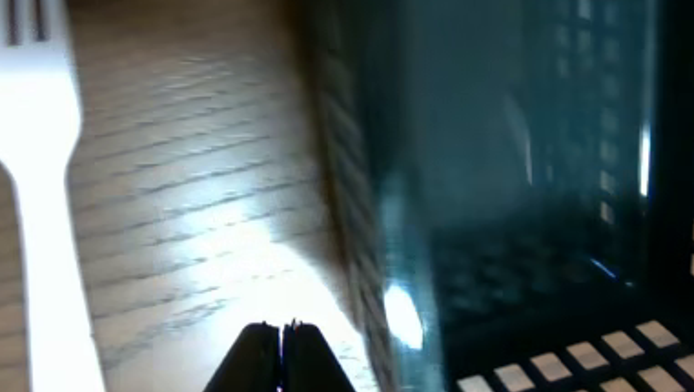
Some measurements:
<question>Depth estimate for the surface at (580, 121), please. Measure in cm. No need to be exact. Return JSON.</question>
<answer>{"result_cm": 18}</answer>
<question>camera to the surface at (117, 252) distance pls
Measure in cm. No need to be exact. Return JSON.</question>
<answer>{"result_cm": 16}</answer>
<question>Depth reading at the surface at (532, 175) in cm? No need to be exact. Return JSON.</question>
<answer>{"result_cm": 18}</answer>
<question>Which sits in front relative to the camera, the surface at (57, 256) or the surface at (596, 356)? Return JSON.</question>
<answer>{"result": "surface at (57, 256)"}</answer>
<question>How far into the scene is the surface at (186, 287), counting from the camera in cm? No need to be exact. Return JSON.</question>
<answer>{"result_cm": 17}</answer>
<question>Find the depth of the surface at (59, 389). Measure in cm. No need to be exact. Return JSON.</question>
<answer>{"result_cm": 17}</answer>
